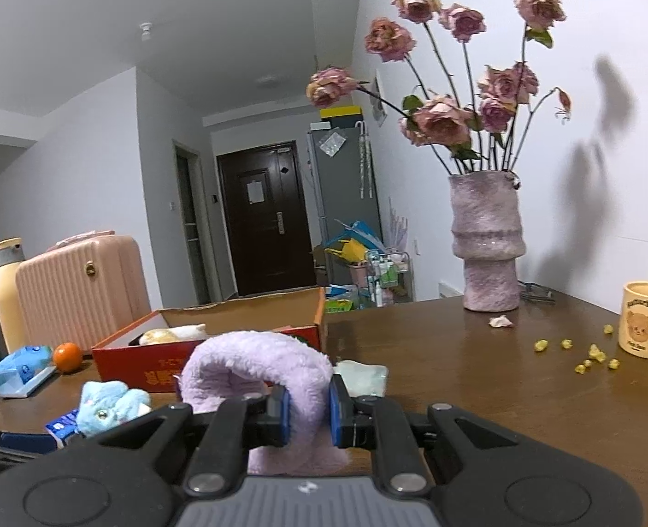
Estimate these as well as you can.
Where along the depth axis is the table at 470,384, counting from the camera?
33.4 cm
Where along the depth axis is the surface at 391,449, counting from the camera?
6.6 cm
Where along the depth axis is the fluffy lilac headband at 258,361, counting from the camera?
13.2 cm
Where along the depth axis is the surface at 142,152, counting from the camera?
268.2 cm
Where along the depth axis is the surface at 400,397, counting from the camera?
33.3 cm
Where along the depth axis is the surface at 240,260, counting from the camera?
505.5 cm
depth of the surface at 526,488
4.5 cm
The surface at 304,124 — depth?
478.0 cm
